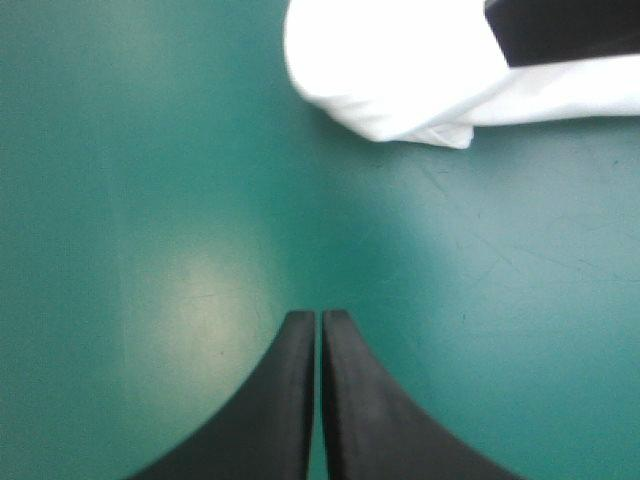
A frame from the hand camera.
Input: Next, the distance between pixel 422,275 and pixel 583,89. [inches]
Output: 5.1 inches
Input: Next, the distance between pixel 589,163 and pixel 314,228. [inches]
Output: 6.2 inches
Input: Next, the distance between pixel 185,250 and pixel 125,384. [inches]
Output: 3.8 inches
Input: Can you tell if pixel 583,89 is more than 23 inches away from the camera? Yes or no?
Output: no
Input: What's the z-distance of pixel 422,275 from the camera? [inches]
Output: 11.4 inches
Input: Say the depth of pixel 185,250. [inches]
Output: 12.4 inches
